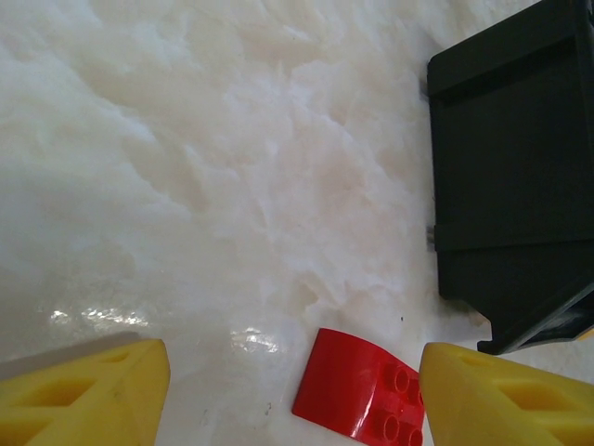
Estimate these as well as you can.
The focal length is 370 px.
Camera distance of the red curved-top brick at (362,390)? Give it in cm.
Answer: 12.3 cm
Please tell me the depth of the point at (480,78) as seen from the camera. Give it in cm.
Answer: 18.8 cm
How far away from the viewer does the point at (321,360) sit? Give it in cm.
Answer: 13.1 cm
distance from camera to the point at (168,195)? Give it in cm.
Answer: 10.8 cm
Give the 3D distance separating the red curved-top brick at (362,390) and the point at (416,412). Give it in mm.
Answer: 31 mm
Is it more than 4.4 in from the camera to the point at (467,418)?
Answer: nope
